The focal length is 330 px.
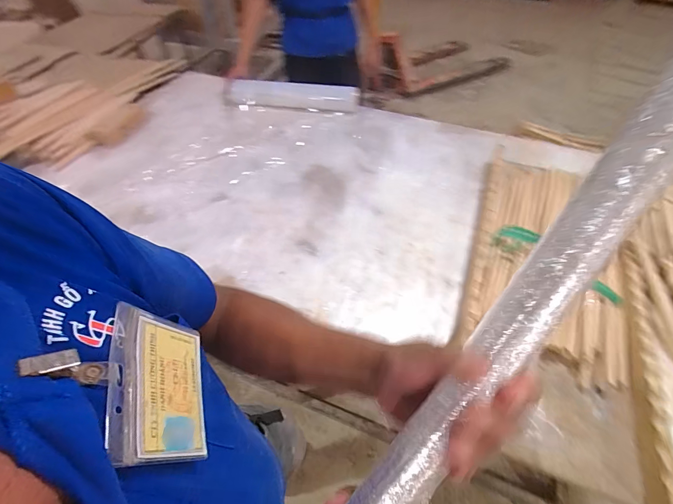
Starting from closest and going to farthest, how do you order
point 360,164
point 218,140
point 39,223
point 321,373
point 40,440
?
point 40,440, point 39,223, point 321,373, point 360,164, point 218,140

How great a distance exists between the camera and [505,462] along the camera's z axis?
125.8cm

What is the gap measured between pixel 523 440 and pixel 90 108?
1595 mm

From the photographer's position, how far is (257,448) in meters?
0.350

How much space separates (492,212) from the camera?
0.918 metres

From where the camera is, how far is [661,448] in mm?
544

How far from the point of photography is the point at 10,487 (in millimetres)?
143

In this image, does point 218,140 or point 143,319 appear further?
point 218,140

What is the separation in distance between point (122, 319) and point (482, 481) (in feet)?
4.669

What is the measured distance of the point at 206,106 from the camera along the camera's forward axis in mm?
1373

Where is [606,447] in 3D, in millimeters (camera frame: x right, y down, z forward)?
(478, 348, 591)

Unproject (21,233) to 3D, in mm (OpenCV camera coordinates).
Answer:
(-193, -11, 204)

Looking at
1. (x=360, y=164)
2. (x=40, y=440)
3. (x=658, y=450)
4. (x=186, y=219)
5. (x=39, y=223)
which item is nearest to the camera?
(x=40, y=440)

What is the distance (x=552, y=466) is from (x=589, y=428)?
0.117m

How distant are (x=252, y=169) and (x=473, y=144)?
2.566ft

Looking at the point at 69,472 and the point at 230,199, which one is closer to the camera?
the point at 69,472

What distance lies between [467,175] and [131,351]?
1104 millimetres

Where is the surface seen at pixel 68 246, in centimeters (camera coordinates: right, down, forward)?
(-18.0, -0.4, 22.4)

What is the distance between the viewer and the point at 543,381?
65.9cm

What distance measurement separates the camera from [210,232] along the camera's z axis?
0.937 meters

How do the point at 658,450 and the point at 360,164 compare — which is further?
the point at 360,164

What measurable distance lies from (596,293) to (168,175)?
3.901ft

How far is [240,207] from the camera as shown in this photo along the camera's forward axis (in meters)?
0.994
